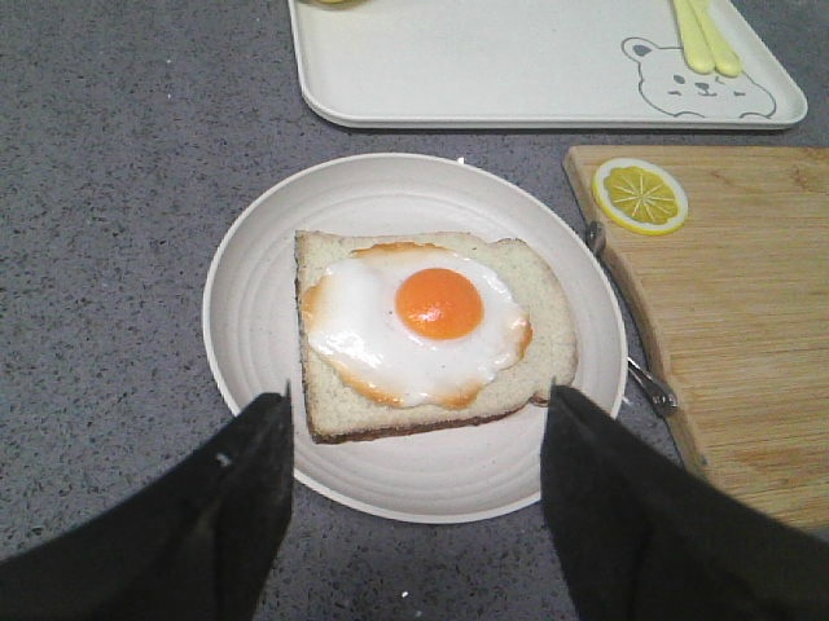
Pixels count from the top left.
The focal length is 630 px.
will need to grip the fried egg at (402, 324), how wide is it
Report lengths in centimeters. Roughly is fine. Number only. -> 9
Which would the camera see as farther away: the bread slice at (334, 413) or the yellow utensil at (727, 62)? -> yellow utensil
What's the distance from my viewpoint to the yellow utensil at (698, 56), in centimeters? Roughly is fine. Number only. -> 50
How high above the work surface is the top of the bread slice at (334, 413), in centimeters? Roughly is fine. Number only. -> 2
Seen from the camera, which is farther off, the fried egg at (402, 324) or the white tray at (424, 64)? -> white tray
